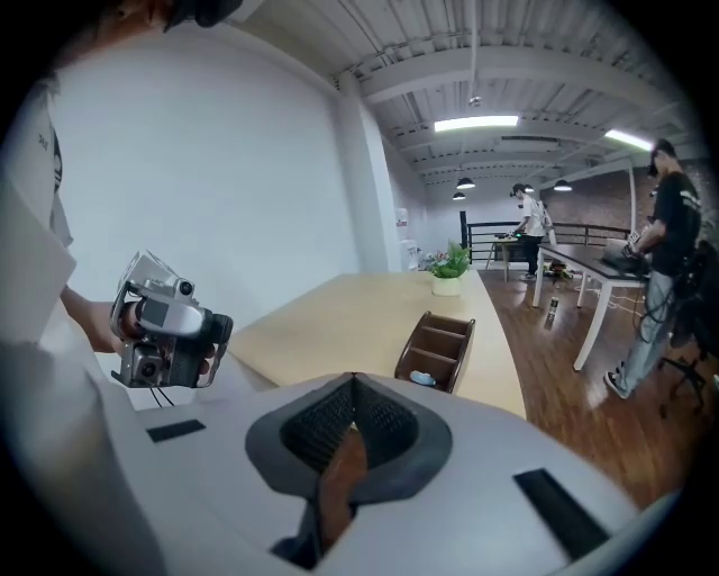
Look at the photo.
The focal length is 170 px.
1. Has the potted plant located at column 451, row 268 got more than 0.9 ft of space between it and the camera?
yes
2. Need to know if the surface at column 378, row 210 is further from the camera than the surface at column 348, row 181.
yes
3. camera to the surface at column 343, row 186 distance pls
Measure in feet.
approx. 4.2 ft
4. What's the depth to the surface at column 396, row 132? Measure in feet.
approx. 7.7 ft
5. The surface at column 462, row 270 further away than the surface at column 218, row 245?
no
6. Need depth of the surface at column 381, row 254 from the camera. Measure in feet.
approx. 5.1 ft
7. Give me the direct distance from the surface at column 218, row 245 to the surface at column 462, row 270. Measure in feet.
approx. 3.7 ft
